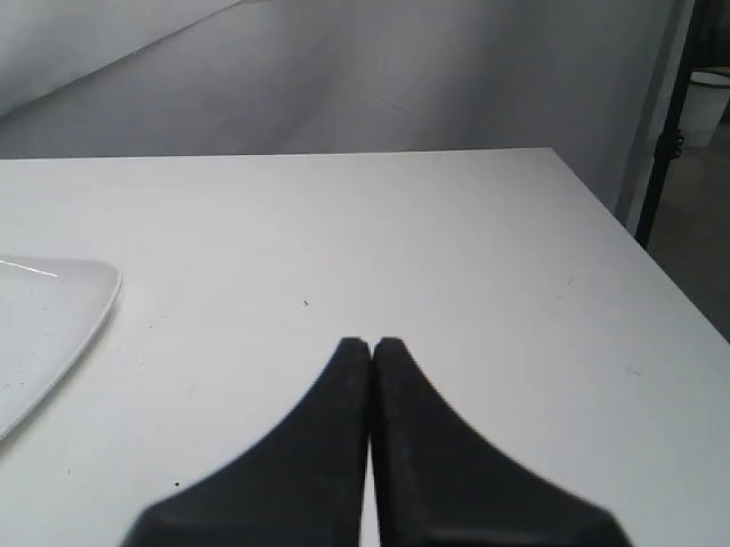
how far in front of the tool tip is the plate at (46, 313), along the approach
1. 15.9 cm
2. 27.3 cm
2.

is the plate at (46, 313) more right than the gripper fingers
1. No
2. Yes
1.

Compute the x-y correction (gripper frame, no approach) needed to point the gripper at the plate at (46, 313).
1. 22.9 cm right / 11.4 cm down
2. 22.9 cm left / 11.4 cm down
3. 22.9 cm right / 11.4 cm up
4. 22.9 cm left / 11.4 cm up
2.

